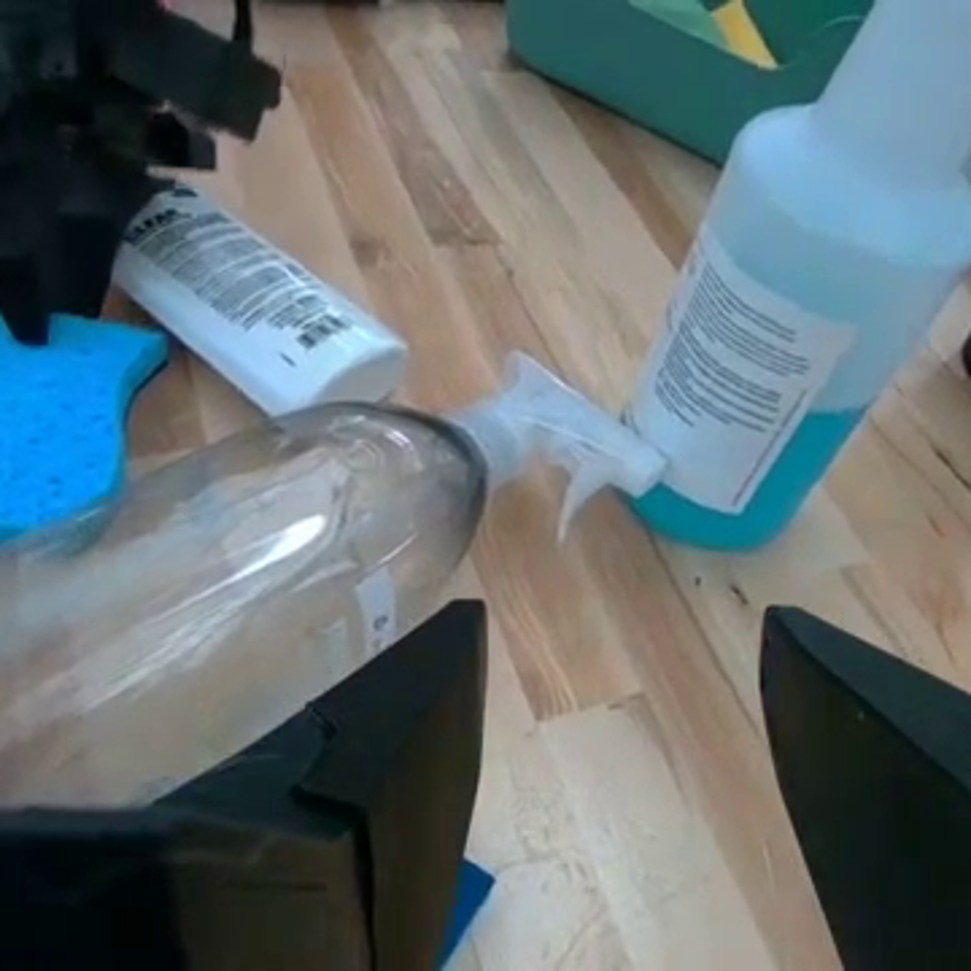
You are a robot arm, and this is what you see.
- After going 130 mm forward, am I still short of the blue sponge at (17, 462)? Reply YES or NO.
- YES.
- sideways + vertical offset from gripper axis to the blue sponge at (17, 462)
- 196 mm to the left / 43 mm down.
